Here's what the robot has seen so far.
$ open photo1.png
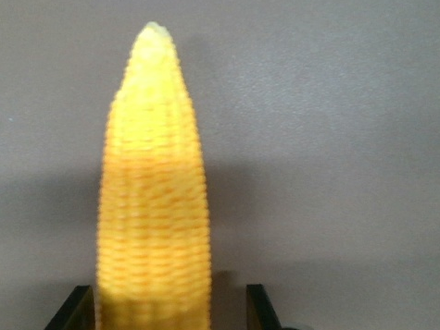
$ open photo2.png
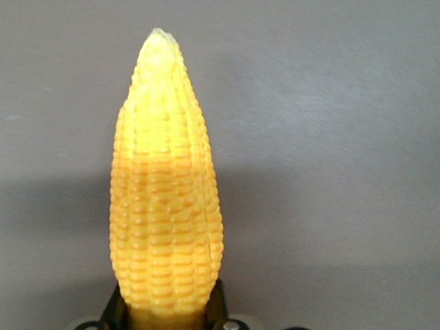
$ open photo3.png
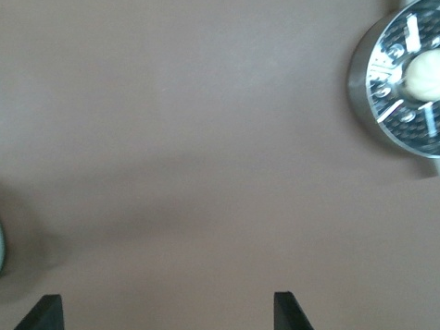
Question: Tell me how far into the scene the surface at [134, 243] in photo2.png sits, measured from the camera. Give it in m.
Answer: 0.131 metres

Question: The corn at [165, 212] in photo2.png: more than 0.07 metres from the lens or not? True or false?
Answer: true

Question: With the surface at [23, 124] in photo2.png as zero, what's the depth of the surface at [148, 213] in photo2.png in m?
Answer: -0.051 metres

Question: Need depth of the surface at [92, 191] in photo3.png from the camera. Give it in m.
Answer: 0.632 metres

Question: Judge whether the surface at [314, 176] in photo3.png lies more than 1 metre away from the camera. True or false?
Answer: false

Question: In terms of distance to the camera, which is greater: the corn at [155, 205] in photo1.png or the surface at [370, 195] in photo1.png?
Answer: the surface at [370, 195] in photo1.png

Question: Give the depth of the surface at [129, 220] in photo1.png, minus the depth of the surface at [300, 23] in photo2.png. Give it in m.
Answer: -0.045 metres

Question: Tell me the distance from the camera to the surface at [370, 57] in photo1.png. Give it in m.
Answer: 0.166 metres

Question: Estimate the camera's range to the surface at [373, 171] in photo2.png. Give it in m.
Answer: 0.181 metres

